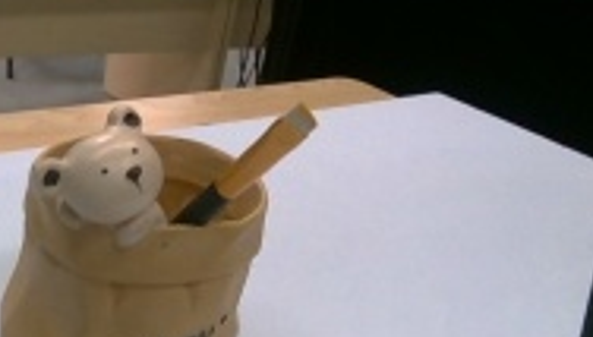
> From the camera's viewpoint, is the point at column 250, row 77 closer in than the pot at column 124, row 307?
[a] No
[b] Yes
[a]
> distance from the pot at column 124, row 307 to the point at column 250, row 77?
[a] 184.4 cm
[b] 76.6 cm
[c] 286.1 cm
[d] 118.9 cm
[a]
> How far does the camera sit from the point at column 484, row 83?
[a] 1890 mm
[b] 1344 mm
[b]
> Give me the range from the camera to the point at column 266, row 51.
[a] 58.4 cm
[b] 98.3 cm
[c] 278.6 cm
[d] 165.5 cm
[d]
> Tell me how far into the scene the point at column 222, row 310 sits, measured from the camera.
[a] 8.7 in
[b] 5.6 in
[a]
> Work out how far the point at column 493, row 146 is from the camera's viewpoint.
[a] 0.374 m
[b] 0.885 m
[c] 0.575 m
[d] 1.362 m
[c]
